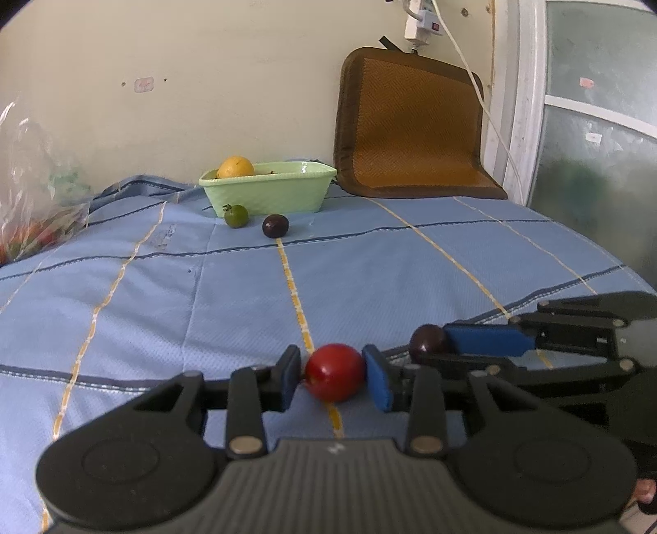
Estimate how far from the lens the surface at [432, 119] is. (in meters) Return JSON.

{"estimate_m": 0.559}

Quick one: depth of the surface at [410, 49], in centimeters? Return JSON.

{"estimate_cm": 48.0}

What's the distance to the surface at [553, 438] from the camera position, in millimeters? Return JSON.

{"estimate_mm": 49}

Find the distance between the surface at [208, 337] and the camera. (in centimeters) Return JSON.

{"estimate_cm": 18.0}

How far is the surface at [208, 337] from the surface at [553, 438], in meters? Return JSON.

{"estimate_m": 0.184}

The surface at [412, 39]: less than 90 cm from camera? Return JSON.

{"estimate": true}

